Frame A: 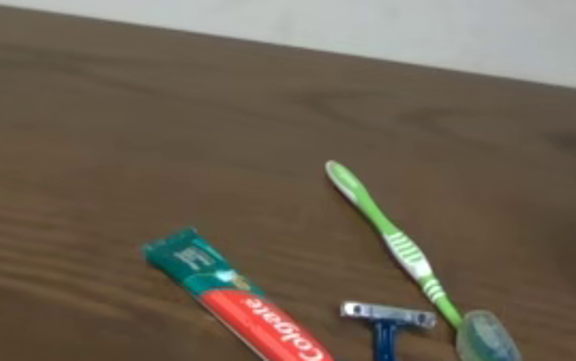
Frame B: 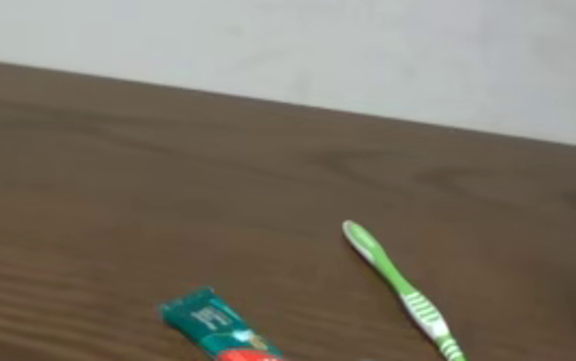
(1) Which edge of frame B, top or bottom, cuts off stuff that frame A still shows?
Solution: Bottom
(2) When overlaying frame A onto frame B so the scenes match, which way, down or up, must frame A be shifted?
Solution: Down
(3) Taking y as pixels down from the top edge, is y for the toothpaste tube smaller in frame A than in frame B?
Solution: Yes
